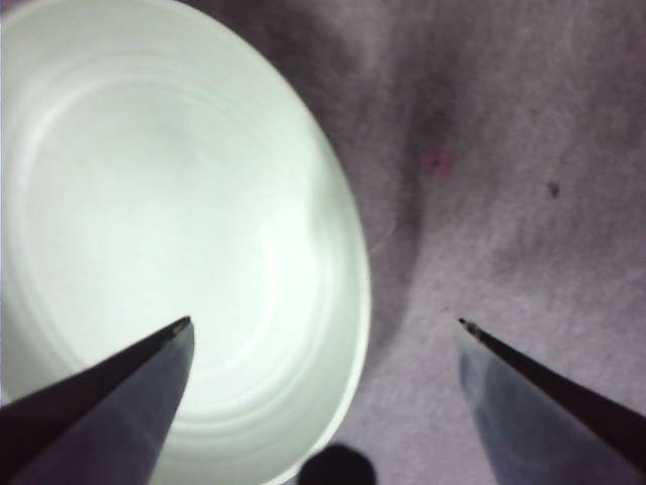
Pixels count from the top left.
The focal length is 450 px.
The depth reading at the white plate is 190 millimetres.
